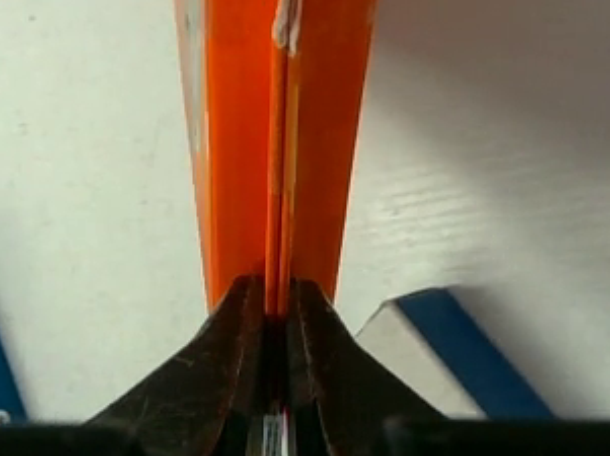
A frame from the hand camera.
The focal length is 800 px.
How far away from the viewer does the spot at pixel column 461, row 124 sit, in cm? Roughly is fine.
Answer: 24 centimetres
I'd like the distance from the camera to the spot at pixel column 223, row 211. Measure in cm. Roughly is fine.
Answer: 13 centimetres
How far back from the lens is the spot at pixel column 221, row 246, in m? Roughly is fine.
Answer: 0.14 metres
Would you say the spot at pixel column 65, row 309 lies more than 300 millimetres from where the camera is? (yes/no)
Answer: Yes
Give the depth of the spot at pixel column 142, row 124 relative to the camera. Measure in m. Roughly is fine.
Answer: 0.33 metres
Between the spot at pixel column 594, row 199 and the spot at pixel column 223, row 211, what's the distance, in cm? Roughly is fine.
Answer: 13 centimetres
